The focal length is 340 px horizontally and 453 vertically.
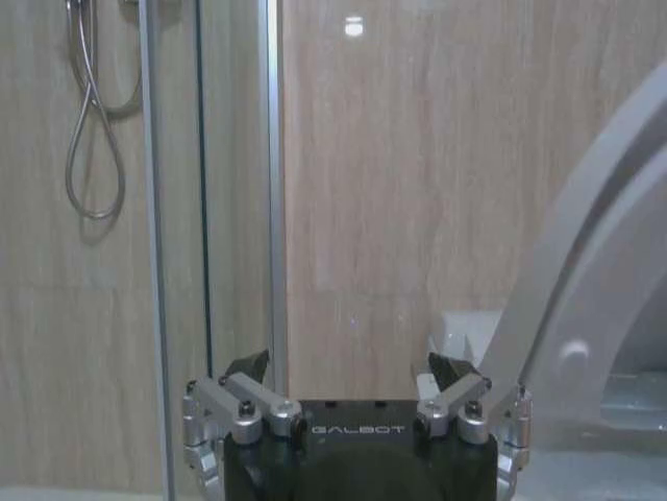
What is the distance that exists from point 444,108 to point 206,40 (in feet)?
1.877

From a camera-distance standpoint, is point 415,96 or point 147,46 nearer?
point 147,46

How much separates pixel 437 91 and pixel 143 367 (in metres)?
0.941

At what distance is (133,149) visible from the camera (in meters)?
0.868

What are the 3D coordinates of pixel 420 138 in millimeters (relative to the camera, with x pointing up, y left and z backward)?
(220, -212, -838)

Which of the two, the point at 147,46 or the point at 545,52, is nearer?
the point at 147,46

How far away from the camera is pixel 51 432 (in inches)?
36.24

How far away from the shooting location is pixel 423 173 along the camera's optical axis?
2.760 feet

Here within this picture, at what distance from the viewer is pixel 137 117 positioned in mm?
833

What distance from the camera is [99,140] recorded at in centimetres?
87.1

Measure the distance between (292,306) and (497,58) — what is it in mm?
686

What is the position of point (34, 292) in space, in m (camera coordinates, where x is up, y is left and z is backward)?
(-0.074, 0.812, -0.906)

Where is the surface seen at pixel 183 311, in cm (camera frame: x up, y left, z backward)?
(-5.4, 19.6, -43.5)

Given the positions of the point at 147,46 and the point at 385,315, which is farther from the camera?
the point at 385,315

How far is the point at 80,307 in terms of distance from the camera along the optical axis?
2.967ft

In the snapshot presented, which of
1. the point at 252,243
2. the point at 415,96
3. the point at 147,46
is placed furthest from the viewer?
the point at 415,96

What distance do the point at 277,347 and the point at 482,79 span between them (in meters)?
0.707

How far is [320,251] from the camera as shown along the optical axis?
86.0 centimetres

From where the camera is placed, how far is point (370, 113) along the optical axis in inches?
33.18

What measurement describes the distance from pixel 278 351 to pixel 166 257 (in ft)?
1.558

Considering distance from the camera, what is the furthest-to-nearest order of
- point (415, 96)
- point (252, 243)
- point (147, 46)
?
point (415, 96) > point (252, 243) > point (147, 46)

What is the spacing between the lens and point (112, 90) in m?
0.859

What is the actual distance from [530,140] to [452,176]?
20.0cm
